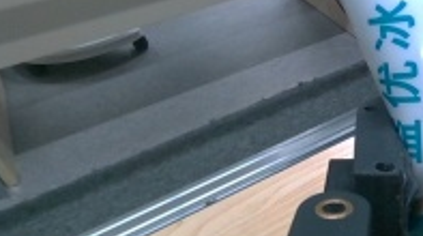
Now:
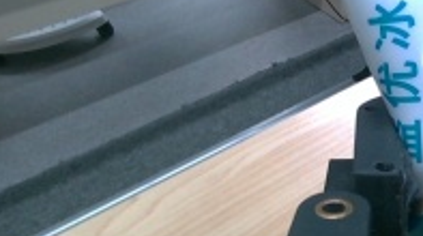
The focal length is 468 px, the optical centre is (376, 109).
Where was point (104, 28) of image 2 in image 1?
[139, 43]
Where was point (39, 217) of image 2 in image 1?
[72, 223]
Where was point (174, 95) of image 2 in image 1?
[204, 110]
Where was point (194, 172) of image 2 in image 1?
[234, 200]
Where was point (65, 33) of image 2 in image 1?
[103, 46]
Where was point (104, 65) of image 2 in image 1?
[138, 78]
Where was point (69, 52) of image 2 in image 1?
[106, 64]
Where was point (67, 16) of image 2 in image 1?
[109, 32]
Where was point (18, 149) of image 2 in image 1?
[55, 156]
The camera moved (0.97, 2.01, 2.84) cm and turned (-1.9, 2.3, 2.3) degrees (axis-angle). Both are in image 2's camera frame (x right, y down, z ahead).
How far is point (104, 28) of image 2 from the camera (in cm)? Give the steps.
In image 1: (139, 43)
Lens distortion: small
With the camera's turn undone = (139, 43) rotated by (1.9, -2.3, -2.3) degrees = (111, 36)
Disparity in y = 36 - 28 = 8 px, too small to triangulate
Estimated depth ≈ 165.2 cm
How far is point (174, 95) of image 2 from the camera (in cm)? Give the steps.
In image 1: (204, 110)
Lens distortion: small
With the camera's turn undone = (204, 110) rotated by (1.9, -2.3, -2.3) degrees = (182, 102)
Disparity in x = 182 - 174 = 8 px, too small to triangulate
Estimated depth ≈ 139.9 cm
